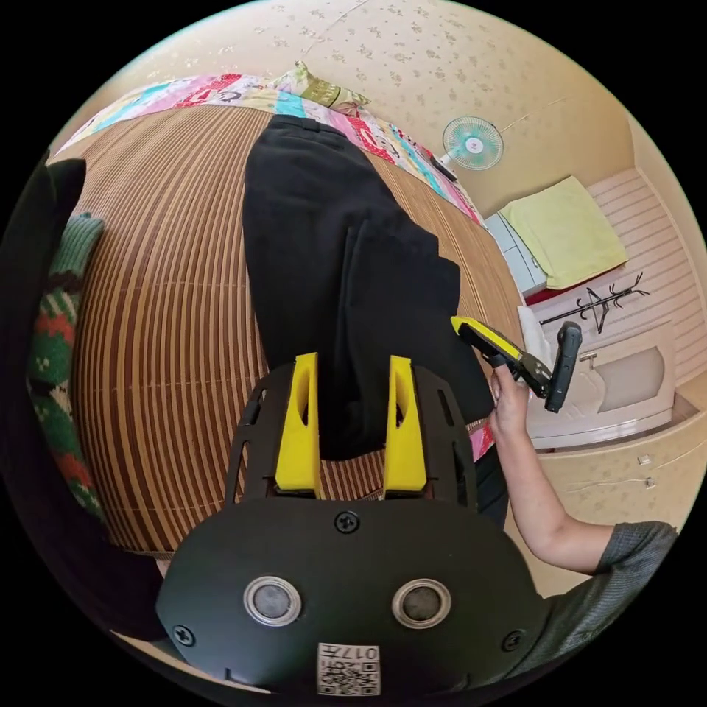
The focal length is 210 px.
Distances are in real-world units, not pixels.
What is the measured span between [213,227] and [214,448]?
270 mm

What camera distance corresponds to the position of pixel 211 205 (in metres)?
0.203

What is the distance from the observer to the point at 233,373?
0.187m

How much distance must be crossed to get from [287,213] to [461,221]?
0.948 m

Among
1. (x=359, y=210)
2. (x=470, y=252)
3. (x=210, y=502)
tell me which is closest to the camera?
(x=210, y=502)

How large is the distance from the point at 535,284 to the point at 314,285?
244.5 cm

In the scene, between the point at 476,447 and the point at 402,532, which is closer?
the point at 402,532

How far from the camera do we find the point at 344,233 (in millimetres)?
279

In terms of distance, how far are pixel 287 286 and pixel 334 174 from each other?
0.942ft

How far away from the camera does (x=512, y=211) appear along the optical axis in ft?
5.122

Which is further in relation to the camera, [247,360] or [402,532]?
[247,360]

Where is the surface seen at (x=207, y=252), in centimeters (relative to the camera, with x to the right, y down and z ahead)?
(-18.2, -13.2, 19.4)

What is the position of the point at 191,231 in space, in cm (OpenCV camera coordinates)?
(-21.2, -16.7, 18.4)

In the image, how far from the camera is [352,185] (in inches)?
12.89

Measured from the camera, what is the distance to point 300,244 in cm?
24.4

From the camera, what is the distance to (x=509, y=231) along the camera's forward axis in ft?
5.469

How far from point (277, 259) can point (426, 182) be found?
3.245 feet

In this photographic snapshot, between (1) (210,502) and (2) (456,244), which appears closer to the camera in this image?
(1) (210,502)

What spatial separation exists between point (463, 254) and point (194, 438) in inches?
34.68

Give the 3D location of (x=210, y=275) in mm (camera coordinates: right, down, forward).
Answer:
(-168, -100, 194)

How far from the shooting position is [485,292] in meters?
0.674

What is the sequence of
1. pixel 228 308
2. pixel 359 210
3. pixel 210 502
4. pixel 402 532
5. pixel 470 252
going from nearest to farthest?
1. pixel 402 532
2. pixel 210 502
3. pixel 228 308
4. pixel 359 210
5. pixel 470 252

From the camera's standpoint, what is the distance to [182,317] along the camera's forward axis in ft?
0.552
